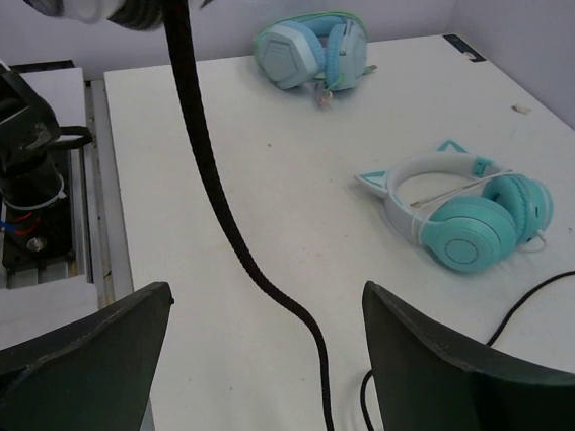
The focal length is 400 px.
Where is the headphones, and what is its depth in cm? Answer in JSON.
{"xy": [472, 232], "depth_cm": 39.7}
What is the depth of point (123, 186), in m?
0.500
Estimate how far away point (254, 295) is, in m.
0.416
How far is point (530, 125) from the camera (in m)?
0.633
